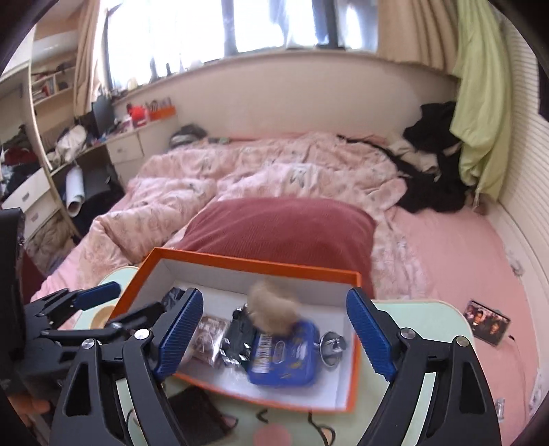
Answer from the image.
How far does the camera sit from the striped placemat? The camera can't see the striped placemat from here.
Locate a blurred beige fluffy ball and estimate the distance from the camera (cm). [273, 309], 17.4 centimetres
